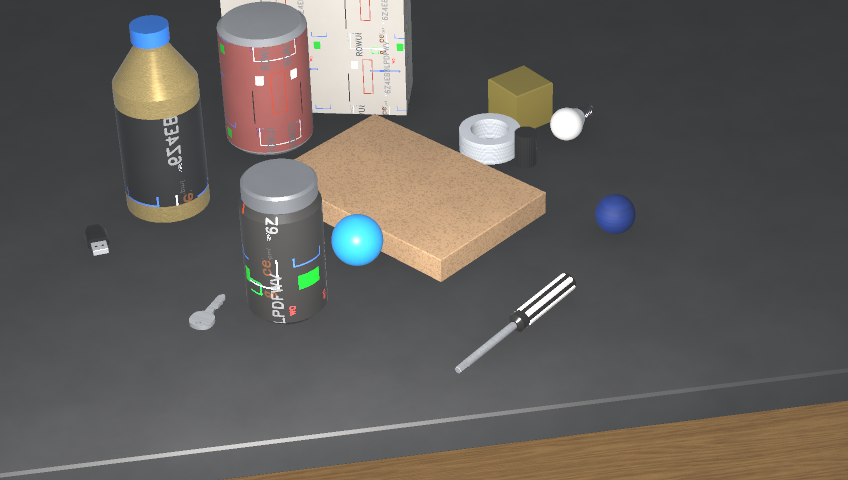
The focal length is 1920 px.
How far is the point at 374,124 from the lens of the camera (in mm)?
1609

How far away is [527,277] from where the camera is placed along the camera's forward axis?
1.46m

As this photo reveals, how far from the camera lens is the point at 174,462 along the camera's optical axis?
4.281ft

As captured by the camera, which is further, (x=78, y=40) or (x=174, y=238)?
(x=78, y=40)

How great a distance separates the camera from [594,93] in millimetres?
1686

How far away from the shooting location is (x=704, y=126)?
1.64 metres

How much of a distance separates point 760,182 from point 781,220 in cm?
5.6

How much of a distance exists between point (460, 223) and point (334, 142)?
15.9 centimetres

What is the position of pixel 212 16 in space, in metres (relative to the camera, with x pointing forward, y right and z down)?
(1.818, -0.200, -0.211)

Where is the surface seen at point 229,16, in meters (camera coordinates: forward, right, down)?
(1.583, -0.160, -0.184)

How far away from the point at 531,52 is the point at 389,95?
0.17 meters

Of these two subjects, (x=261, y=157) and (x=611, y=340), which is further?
(x=261, y=157)

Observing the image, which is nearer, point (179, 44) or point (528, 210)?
point (528, 210)

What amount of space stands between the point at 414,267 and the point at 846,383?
0.34 metres

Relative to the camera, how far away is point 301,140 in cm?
161.5

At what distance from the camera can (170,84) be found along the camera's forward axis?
1472 millimetres

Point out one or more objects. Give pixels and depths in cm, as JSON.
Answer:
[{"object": "cube", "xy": [521, 97], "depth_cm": 161.0}, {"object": "ball", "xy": [615, 214], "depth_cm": 148.5}]

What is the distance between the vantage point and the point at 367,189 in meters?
1.53
